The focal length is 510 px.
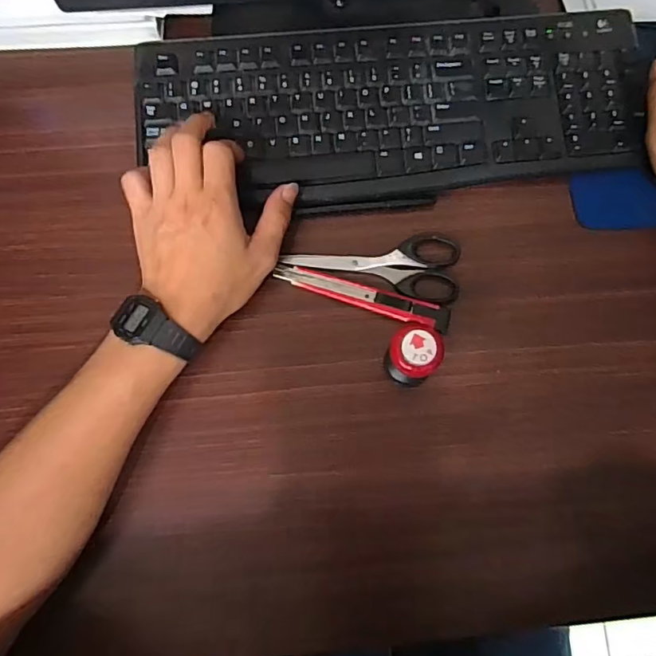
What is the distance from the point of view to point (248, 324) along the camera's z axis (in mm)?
411

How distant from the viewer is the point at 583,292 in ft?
1.336

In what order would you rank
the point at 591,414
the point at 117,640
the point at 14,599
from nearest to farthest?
the point at 14,599 → the point at 591,414 → the point at 117,640

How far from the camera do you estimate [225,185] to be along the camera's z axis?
14.72 inches

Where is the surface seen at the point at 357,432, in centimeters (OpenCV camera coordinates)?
(2.4, 8.2, 41.2)

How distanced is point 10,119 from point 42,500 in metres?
0.370

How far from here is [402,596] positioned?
1.564 ft

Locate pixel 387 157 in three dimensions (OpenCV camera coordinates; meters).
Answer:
(0.051, -0.144, 0.421)

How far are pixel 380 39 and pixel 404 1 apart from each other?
0.074 m

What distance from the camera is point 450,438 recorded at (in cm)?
40.5

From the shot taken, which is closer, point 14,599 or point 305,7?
point 14,599

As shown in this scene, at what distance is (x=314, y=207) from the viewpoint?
42.7cm

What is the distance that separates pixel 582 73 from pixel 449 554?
43.8 centimetres

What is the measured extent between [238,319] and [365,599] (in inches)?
11.11

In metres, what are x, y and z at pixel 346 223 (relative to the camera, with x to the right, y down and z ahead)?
(0.016, -0.089, 0.427)

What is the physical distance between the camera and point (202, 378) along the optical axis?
0.405m

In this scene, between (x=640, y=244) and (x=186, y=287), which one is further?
(x=640, y=244)

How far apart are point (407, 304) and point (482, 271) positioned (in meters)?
0.072

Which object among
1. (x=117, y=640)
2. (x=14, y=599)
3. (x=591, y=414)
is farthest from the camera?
(x=117, y=640)

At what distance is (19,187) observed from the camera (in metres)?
0.467

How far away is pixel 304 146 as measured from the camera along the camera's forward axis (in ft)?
1.389

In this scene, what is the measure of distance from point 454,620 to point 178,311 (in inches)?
14.72

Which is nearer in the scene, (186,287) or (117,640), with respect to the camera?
(186,287)
